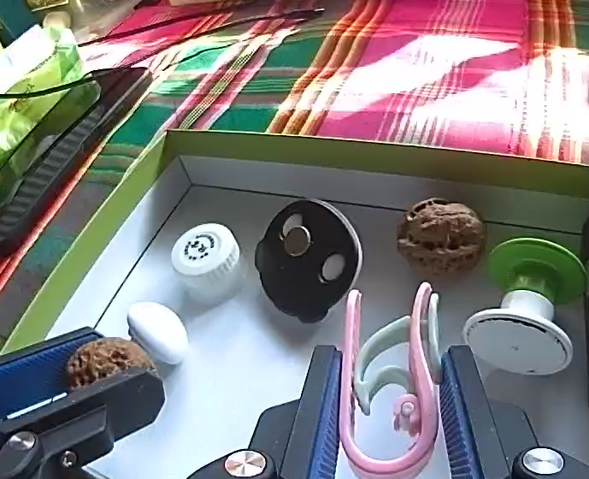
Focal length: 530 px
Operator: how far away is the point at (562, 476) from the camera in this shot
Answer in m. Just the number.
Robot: 0.068
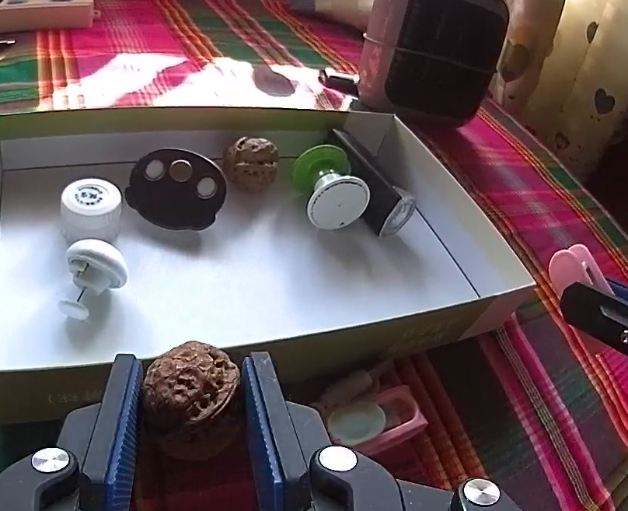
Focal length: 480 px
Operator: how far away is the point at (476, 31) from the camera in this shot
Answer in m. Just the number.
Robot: 0.332
